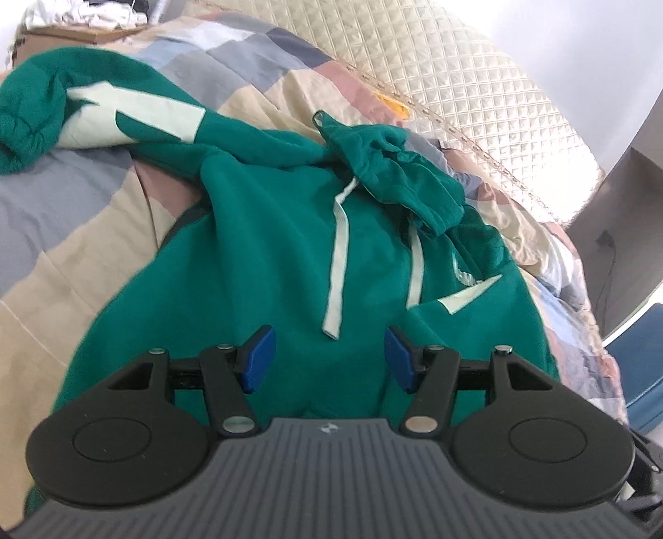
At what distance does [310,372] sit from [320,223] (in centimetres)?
18.4

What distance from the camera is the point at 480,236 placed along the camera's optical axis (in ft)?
1.669

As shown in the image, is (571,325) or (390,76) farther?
(390,76)

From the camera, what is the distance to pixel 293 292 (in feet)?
0.789

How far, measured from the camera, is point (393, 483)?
43 mm

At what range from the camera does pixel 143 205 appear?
24.3cm

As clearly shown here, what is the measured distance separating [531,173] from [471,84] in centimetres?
44.5

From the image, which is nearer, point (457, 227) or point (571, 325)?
point (457, 227)

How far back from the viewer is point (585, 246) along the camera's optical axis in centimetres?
127.8

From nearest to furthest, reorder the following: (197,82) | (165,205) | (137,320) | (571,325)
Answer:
(137,320) → (165,205) → (197,82) → (571,325)

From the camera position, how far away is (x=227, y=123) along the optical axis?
0.296 meters

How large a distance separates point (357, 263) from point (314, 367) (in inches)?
5.85

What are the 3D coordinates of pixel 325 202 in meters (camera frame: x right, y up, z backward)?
(-0.008, 0.072, -0.382)

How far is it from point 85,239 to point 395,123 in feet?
2.075

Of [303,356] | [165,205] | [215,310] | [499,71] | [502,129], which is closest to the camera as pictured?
[215,310]

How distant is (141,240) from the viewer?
0.737ft

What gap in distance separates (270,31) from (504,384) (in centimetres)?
82.0

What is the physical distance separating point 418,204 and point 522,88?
87.7 cm

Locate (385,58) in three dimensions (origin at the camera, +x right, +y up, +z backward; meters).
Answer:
(0.168, 0.632, -0.811)

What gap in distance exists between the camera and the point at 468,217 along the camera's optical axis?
1.750 feet

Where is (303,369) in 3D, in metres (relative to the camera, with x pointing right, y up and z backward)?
(-0.020, -0.075, -0.206)

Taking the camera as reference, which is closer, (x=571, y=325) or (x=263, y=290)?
(x=263, y=290)

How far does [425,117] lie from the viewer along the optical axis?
0.922 metres
